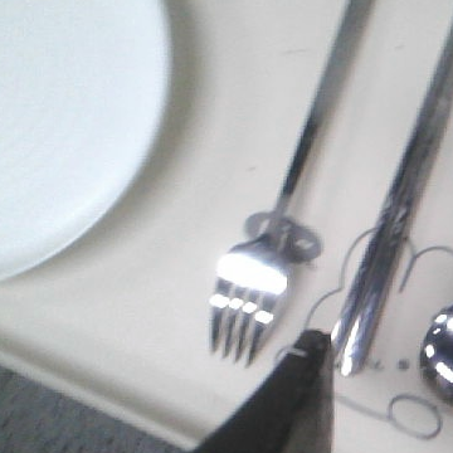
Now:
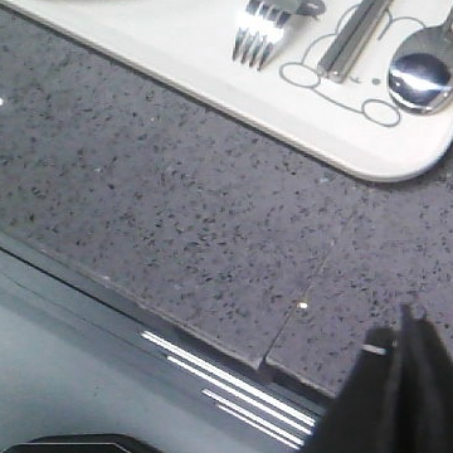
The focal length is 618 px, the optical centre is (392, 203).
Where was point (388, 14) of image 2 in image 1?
[409, 245]
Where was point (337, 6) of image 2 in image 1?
[338, 238]
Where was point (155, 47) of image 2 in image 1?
[113, 347]
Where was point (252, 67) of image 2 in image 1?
[239, 359]
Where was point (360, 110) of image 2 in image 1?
[387, 414]
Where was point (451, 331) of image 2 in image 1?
out of view
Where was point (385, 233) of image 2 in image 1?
out of view
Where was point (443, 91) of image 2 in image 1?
out of view
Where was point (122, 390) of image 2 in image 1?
hidden
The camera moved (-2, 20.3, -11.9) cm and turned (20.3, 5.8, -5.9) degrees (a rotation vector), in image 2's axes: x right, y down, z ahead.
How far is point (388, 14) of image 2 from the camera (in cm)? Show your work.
Same point in image 1: (409, 245)
Lens distortion: small
Corrected for the turn = (409, 245) rotated by (-20.3, -5.8, 5.9) degrees = (327, 479)
Shift in y = 479 - 14 = 465 px
Pixels from centre = 479 - 203 = 276 px
Depth = (focal length * move down - pixels from centre * move ahead) / shift = (618 * 20.3 - 276 * (-11.9)) / 465 = (12545.4 - (-3284.4)) / 465 = 15829.8 / 465 = 34.0 cm
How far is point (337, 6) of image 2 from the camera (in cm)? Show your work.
Same point in image 1: (338, 238)
Lens distortion: small
Corrected for the turn = (338, 238) rotated by (-20.3, -5.8, 5.9) degrees = (250, 464)
Shift in y = 464 - 6 = 458 px
Pixels from centre = 464 - 203 = 261 px
Depth = (focal length * move down - pixels from centre * move ahead) / shift = (618 * 20.3 - 261 * (-11.9)) / 458 = (12545.4 - (-3105.9)) / 458 = 15651.3 / 458 = 34.2 cm
